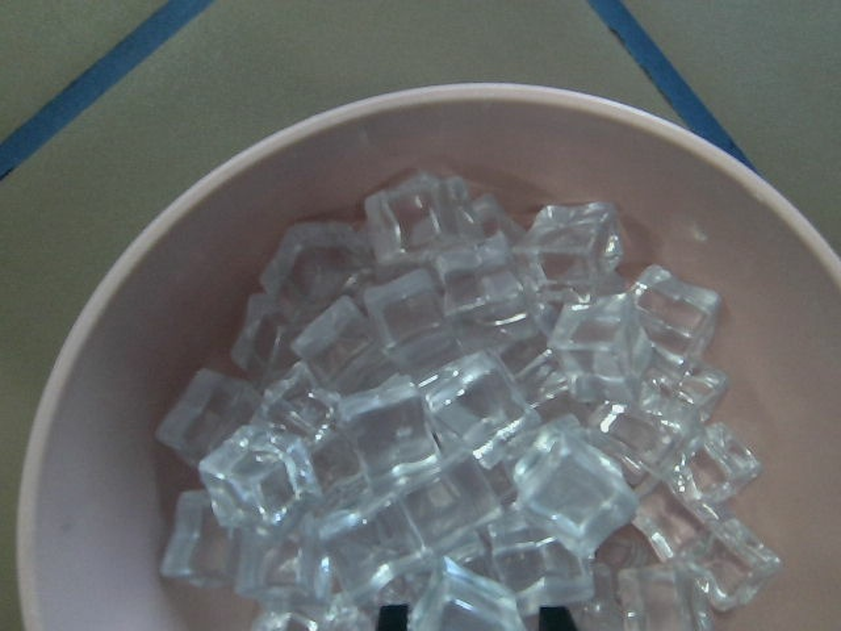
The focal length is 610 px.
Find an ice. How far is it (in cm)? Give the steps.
Pixel: (217, 404)
Edge pixels: (180, 455), (235, 378)
Apparent size = sqrt((235 - 180)^2 + (455 - 378)^2) = 95 px
Actual size ≈ 2.6 cm
Distance = focal length * actual size / apparent size = 610 * 2.6 / 95 = 16.7 cm
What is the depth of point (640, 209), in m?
0.17
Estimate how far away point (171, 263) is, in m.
0.14
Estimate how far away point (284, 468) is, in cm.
16.8
